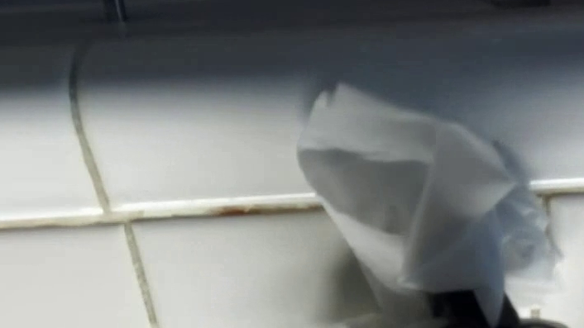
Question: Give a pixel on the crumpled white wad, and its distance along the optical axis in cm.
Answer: (407, 206), 14.7cm

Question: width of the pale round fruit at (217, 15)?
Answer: not found

